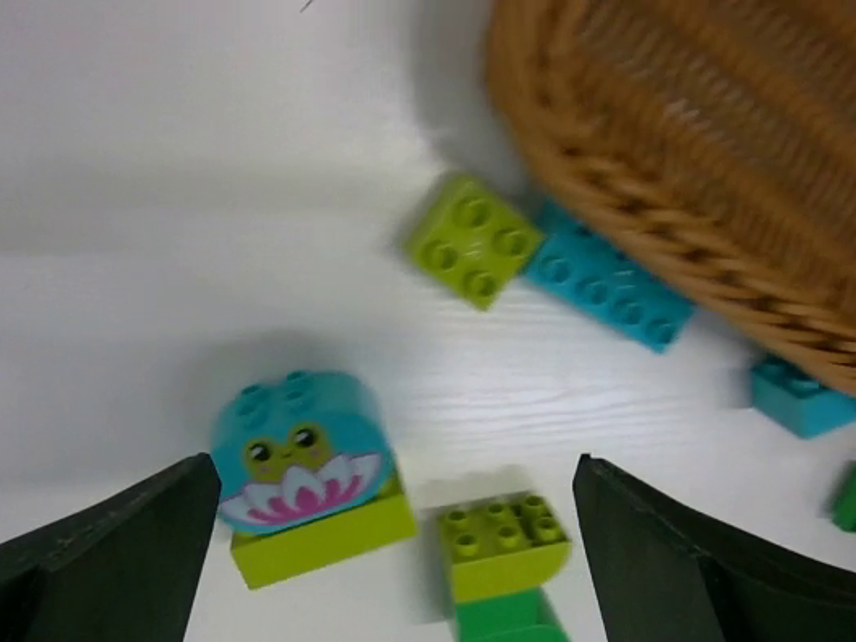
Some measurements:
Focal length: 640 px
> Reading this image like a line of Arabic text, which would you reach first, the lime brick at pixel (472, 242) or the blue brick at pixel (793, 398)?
the blue brick
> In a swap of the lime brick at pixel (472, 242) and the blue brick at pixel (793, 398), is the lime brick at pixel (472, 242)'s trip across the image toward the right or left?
right
